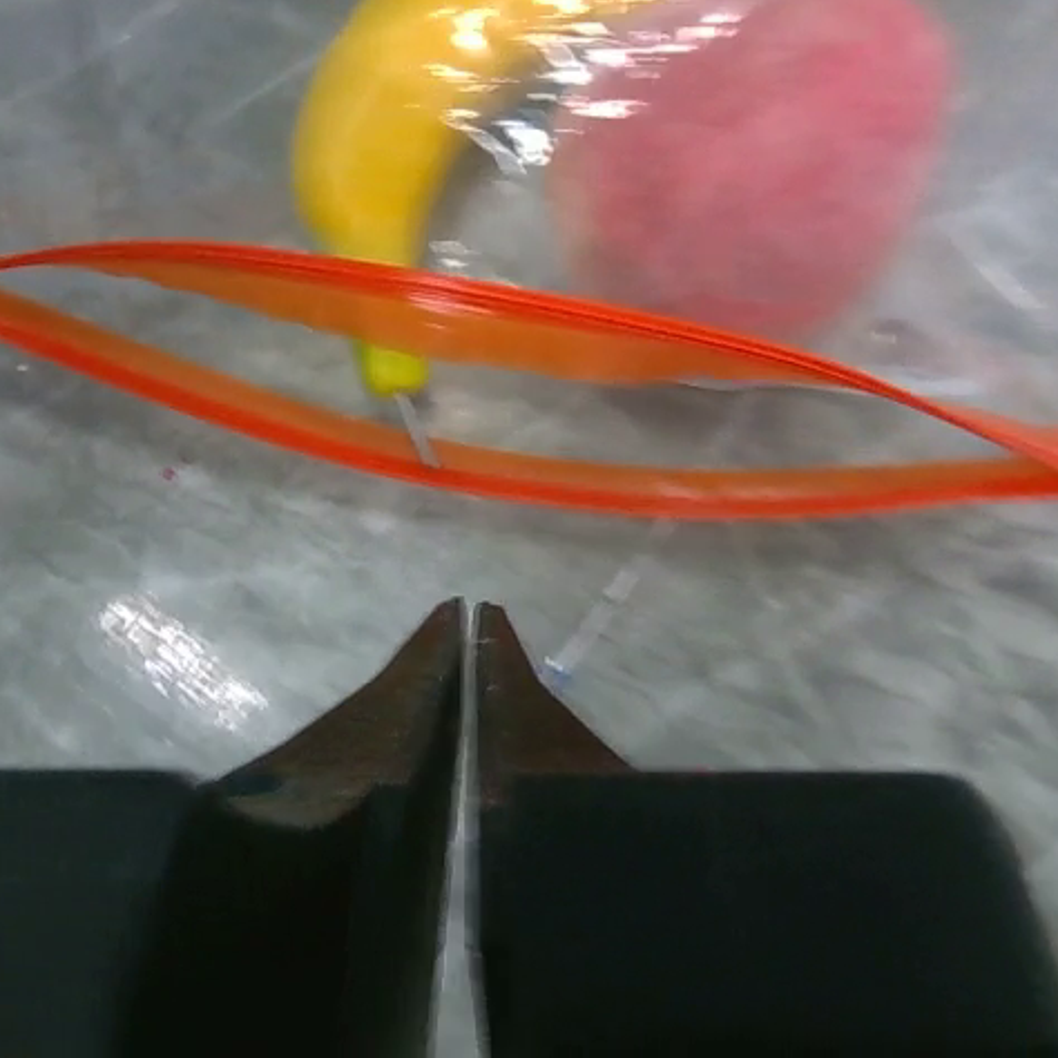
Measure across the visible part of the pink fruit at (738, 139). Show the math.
Physical size ≈ 7.7 cm
Edges: (629, 111), (923, 187)
Apparent size = √((923 - 629)² + (187 - 111)²) = 304 px
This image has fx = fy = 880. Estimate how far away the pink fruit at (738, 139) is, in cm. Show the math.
Distance = focal length × physical size / apparent size = 880 × 7.7 / 304 = 22.3 cm
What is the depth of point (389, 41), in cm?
18.1
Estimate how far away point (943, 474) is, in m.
0.188
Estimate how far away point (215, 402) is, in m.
0.191
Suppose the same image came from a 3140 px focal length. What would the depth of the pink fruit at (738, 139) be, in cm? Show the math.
Distance = focal length × physical size / apparent size = 3140 × 7.7 / 304 = 79.5 cm
